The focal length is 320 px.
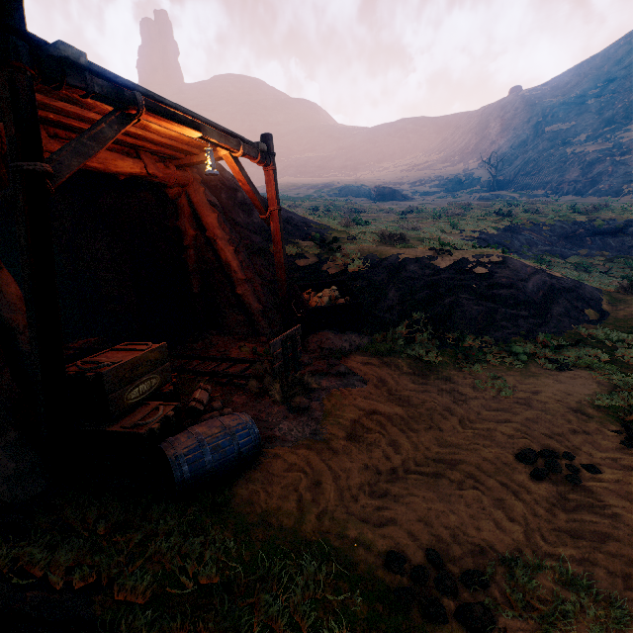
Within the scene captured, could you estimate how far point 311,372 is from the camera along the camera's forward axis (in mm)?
6336

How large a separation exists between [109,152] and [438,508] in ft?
25.7

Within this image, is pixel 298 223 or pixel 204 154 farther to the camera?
pixel 298 223

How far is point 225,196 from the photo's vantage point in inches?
397

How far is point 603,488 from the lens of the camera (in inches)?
138

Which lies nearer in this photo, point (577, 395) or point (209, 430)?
point (209, 430)

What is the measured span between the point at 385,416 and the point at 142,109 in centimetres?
551

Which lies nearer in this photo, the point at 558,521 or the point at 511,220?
the point at 558,521

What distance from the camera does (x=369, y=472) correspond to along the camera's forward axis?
386 cm

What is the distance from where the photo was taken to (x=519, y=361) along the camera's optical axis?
22.9 feet

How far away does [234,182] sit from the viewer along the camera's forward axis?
1126 cm

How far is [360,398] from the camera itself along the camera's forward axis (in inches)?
211

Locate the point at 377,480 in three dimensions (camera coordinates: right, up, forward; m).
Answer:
(0.72, -1.93, 3.74)

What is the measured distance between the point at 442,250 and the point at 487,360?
4.37 meters

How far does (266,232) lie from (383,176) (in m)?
76.6

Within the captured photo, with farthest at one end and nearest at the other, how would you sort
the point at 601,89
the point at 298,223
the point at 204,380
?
1. the point at 601,89
2. the point at 298,223
3. the point at 204,380

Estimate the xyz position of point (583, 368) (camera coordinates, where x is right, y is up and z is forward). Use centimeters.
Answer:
(552, -107, 655)

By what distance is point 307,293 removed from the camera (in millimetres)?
7836

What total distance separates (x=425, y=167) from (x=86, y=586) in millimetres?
88174

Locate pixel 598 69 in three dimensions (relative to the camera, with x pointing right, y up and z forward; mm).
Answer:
(57044, 49851, 63938)

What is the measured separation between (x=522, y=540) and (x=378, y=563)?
1.38 meters

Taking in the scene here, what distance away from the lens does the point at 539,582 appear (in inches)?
98.5

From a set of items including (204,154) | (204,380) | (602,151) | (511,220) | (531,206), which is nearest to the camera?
(204,380)
